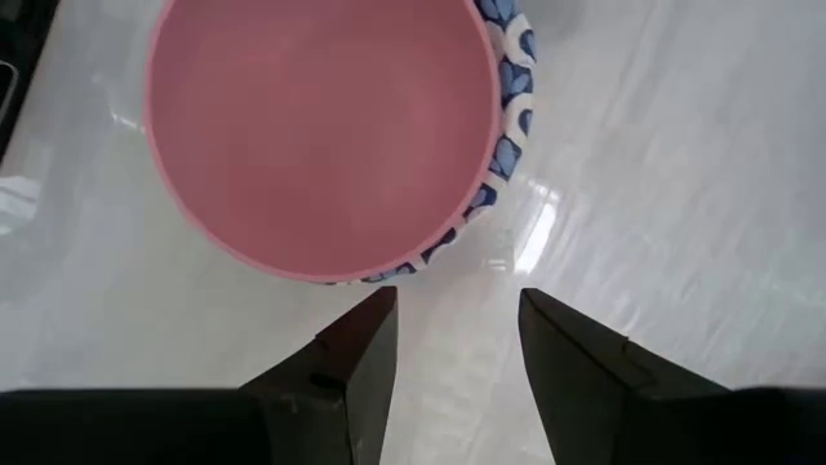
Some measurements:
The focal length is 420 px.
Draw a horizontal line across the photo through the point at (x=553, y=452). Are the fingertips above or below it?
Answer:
above
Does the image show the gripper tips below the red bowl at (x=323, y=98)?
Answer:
yes
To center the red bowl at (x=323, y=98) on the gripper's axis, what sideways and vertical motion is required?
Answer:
0.060 metres to the left and 0.045 metres up
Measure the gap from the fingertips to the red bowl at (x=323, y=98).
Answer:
0.163 metres
